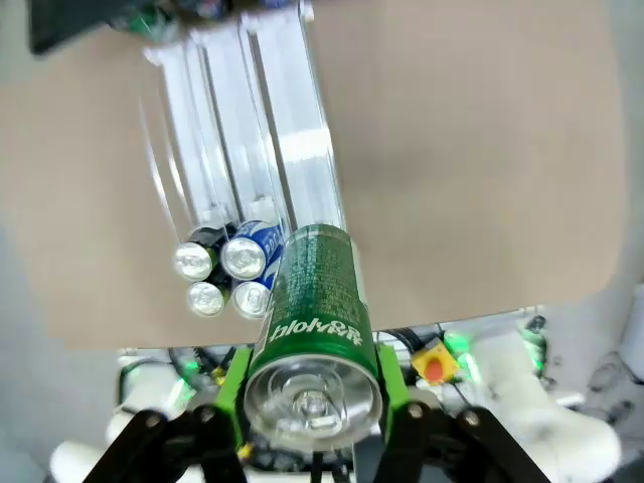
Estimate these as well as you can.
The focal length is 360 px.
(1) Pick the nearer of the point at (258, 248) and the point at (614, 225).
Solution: The point at (258, 248).
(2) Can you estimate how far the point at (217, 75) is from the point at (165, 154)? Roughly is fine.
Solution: Roughly 14 centimeters.
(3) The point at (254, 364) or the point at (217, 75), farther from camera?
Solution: The point at (217, 75).
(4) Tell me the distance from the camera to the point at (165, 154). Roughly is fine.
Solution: Roughly 51 centimeters.
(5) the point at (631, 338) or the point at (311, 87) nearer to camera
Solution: The point at (311, 87).
